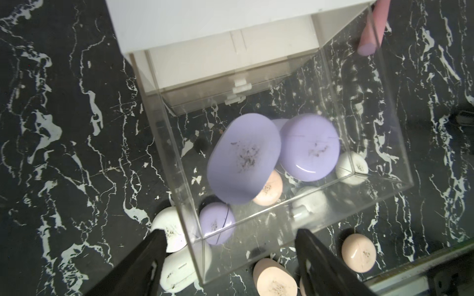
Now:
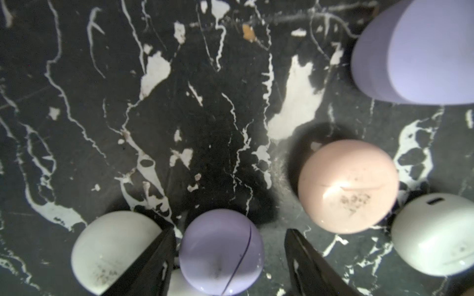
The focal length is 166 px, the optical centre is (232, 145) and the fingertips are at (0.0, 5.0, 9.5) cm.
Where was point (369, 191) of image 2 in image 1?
[270, 183]
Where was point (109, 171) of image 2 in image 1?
[164, 188]
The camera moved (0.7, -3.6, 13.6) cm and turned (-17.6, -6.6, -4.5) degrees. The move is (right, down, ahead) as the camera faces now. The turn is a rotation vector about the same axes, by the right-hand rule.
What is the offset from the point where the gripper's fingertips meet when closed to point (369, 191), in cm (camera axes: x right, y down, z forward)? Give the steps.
Same point in image 1: (270, 183)
Lens distortion: small
Corrected for the turn = (270, 183) rotated by (17.6, 6.6, 4.5) degrees = (288, 135)
Parallax in x = 288 - 369 = -81 px
Pixels from centre = 288 - 232 = 56 px
Depth = (focal length · move right - pixels from centre · move ahead) / parallax = (166 · 0.7 - 56 · 13.6) / (-81) = (116.2 - 761.6) / (-81) = -645.4 / (-81) = 8.0 cm
Right of the camera ≈ 6.7 cm
Down from the camera ≈ 2.1 cm
From the fingertips = (right, down, depth) - fingertips = (6.7, 2.1, 8.0) - (0.0, 5.0, 9.5) = (6.7, -2.9, -1.5) cm
Between the fingers? no
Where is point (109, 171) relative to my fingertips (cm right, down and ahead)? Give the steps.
Same point in image 1: (164, 188)
Lens distortion: small
Corrected for the turn = (164, 188) rotated by (17.6, 6.6, 4.5) degrees = (186, 131)
Parallax in x = 186 - 109 = 77 px
Pixels from centre = 186 - 232 = -46 px
Depth = (focal length · move right - pixels from centre · move ahead) / parallax = (166 · 0.7 - (-46) · 13.6) / 77 = (116.2 - (-625.6)) / 77 = 741.8 / 77 = 9.6 cm
Right of the camera = (x - centre x) · depth / focal length = (109 - 232) · 9.6 / 166 = -7.1 cm
Down from the camera = (y - centre y) · depth / focal length = (171 - 145) · 9.6 / 166 = 1.5 cm
From the fingertips = (right, down, depth) - fingertips = (-7.1, 1.5, 9.6) - (0.0, 5.0, 9.5) = (-7.1, -3.5, 0.1) cm
Between the fingers? no
